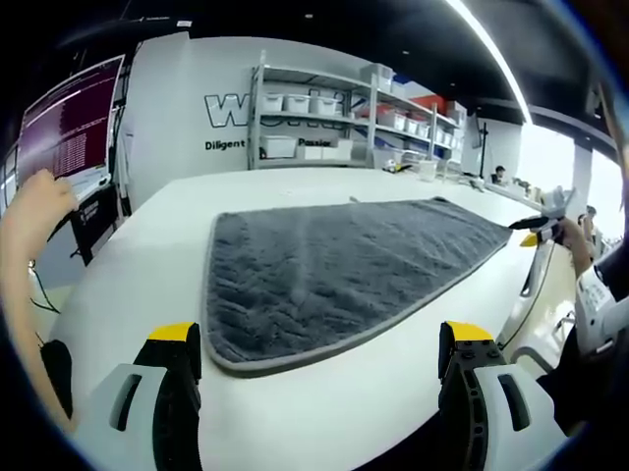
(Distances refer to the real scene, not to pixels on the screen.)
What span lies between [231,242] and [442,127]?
211.70 inches

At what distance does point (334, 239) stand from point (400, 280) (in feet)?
0.416

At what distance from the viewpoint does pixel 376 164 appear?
2527 millimetres

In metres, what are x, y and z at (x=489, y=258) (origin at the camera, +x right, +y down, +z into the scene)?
(0.325, 0.045, 0.293)

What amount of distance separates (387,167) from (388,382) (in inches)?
57.03

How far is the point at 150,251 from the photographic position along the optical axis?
0.839 ft

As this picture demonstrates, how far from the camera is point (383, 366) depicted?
5.27 inches

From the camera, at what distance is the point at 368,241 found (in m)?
0.325

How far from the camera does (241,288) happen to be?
0.202m

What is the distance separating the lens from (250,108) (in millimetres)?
2254

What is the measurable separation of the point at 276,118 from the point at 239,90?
2.201ft

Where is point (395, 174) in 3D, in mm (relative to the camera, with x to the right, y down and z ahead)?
(515, -404, 1284)

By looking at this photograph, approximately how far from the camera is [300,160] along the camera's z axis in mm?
2351

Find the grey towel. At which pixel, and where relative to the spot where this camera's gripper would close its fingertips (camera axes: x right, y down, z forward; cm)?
(334, 270), offset (2.2, -0.7, 12.5)

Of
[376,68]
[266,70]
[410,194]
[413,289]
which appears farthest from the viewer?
[376,68]

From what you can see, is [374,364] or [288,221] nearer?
[374,364]

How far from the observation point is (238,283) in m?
0.211

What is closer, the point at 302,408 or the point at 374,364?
the point at 302,408
